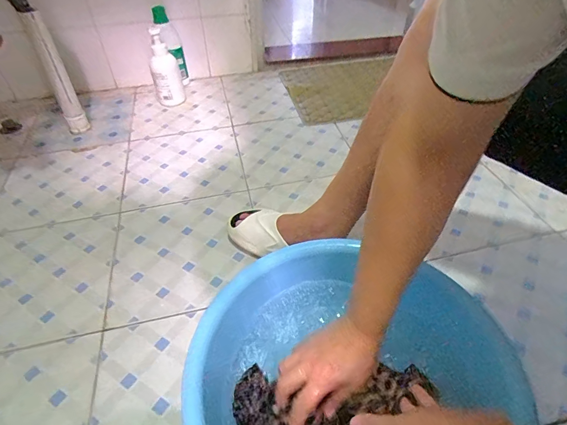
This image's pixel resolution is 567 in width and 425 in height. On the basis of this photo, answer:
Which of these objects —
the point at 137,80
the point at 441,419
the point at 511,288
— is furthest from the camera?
the point at 137,80

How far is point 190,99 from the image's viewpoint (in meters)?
1.194

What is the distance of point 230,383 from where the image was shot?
0.489 m

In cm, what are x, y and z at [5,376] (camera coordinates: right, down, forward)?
(-43.6, 25.7, 55.9)

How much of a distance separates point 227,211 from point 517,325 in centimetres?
59.2

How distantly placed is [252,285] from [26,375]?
0.392 metres

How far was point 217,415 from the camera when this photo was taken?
0.458 metres

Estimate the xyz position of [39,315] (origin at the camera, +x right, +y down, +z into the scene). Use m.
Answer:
(-0.436, 0.184, 0.636)

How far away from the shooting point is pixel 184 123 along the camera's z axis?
3.580 ft

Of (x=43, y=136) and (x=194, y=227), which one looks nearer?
(x=194, y=227)

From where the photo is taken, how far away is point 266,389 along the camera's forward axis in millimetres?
486

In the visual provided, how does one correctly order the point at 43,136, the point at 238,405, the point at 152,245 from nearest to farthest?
the point at 238,405
the point at 152,245
the point at 43,136

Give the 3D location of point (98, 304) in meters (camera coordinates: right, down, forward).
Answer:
(-0.335, 0.166, 0.646)

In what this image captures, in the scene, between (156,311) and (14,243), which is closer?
(156,311)

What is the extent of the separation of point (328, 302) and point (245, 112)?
2.481 feet

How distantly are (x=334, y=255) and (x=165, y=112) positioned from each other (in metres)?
0.849

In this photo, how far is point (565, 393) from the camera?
513 mm

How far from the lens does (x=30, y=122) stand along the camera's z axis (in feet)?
3.544

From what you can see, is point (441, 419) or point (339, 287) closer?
point (441, 419)

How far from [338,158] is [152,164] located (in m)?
0.493

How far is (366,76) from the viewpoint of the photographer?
4.279 feet

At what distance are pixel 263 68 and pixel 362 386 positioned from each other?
118.7cm

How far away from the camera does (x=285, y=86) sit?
1.208 meters
